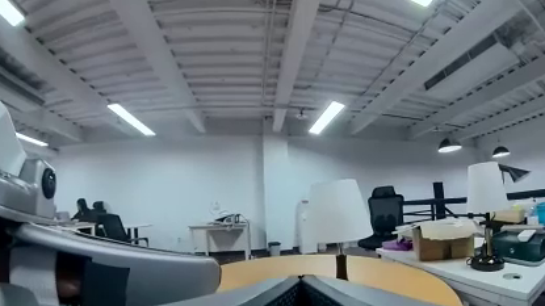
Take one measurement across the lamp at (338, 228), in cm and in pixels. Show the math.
True size ≈ 16.7 cm
Endpoints: (311, 235), (369, 222)
Apparent size = sqrt((369 - 311)^2 + (235 - 222)^2) = 59 px
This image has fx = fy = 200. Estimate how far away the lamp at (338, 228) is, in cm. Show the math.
Distance from the camera = focal length * true size / apparent size = 200 * 16.7 / 59 = 56.6 cm
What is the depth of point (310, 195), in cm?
59.7
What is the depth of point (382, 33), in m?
2.003
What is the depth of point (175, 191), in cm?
378.6
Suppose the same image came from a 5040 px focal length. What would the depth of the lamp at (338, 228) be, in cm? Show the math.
Distance from the camera = focal length * true size / apparent size = 5040 * 16.7 / 59 = 1426.6 cm
